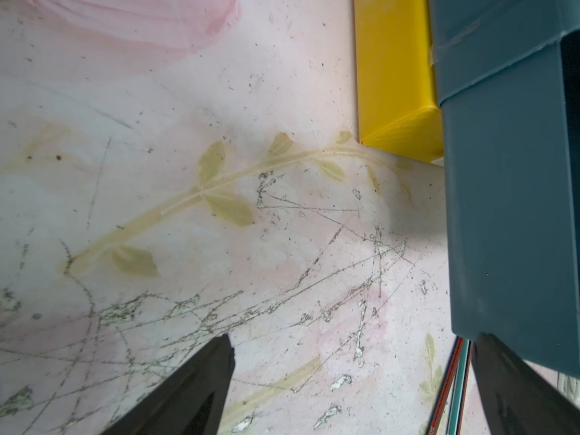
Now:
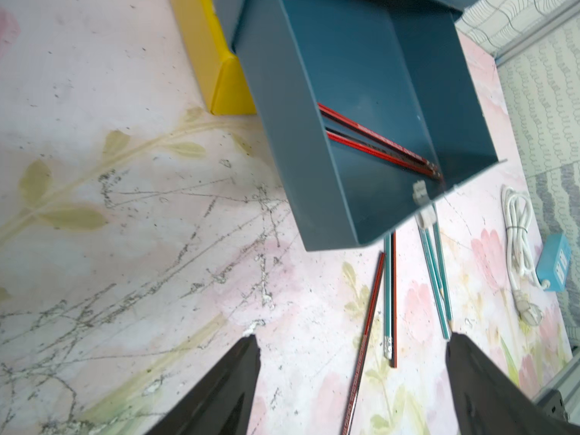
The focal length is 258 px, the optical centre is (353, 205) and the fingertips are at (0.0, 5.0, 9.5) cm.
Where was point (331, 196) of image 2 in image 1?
[555, 305]
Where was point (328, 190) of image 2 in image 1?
[547, 292]
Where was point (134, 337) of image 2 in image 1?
[242, 359]
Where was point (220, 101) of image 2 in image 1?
[380, 135]
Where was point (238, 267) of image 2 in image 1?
[343, 308]
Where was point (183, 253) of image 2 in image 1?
[304, 277]
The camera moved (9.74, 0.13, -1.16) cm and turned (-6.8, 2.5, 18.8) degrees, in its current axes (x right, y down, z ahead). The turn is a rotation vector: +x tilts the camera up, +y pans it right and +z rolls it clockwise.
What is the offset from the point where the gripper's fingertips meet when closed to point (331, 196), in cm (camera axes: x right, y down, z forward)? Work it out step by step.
In image 1: (555, 305)
Lens distortion: small
Corrected for the turn = (555, 305) rotated by (6.8, -2.5, -18.8) degrees = (549, 205)
Shift in x = 549 - 331 = 218 px
Pixels from centre = 549 - 353 = 196 px
Depth = (focal length × move right - pixels from centre × move ahead) / shift = (258 × 9.74 - 196 × (-1.16)) / 218 = (2512.92 - (-227.36)) / 218 = 2740.28 / 218 = 12.6 cm
Right of the camera = (x - centre x) × depth / focal length = (331 - 353) × 12.6 / 258 = -1.1 cm
Down from the camera = (y - centre y) × depth / focal length = (196 - 205) × 12.6 / 258 = -0.4 cm
From the fingertips = (right, down, depth) - fingertips = (-1.1, -0.4, 12.6) - (0.0, 5.0, 9.5) = (-1.1, -5.4, 3.1) cm
Would closing now pinch that exact spot? no
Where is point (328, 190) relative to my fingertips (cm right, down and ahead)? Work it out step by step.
In image 1: (547, 292)
Lens distortion: small
Corrected for the turn = (547, 292) rotated by (6.8, -2.5, -18.8) degrees = (539, 196)
Shift in x = 539 - 328 = 211 px
Pixels from centre = 539 - 353 = 186 px
Depth = (focal length × move right - pixels from centre × move ahead) / shift = (258 × 9.74 - 186 × (-1.16)) / 211 = (2512.92 - (-215.76)) / 211 = 2728.68 / 211 = 12.9 cm
Right of the camera = (x - centre x) × depth / focal length = (328 - 353) × 12.9 / 258 = -1.2 cm
Down from the camera = (y - centre y) × depth / focal length = (190 - 205) × 12.9 / 258 = -0.8 cm
From the fingertips = (right, down, depth) - fingertips = (-1.2, -0.8, 12.9) - (0.0, 5.0, 9.5) = (-1.2, -5.8, 3.4) cm
Would closing now pinch that exact spot? no
